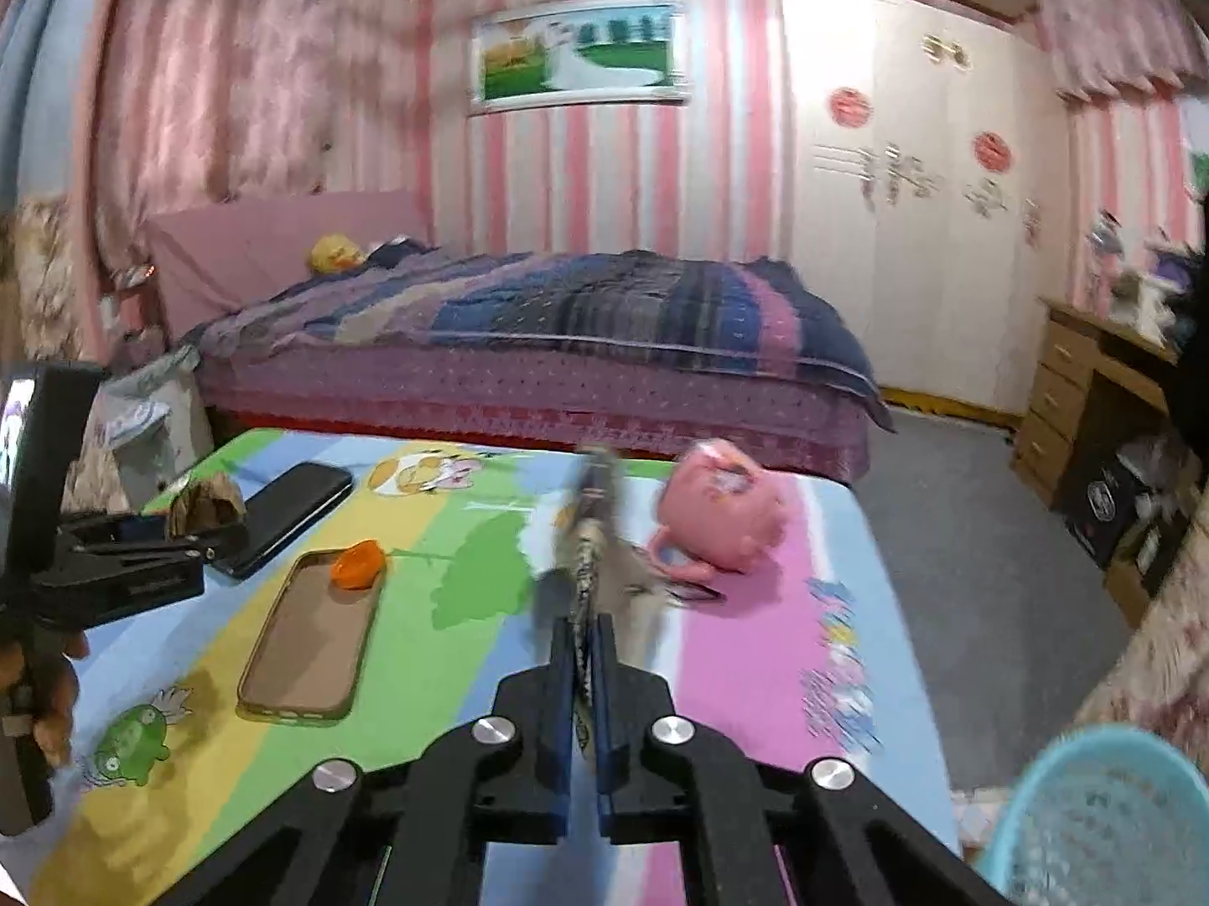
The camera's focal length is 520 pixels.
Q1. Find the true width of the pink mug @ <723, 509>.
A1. Maybe 7.7 centimeters.

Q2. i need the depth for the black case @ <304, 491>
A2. About 41.6 centimeters.

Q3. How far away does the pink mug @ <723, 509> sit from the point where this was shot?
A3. 31.6 centimeters from the camera.

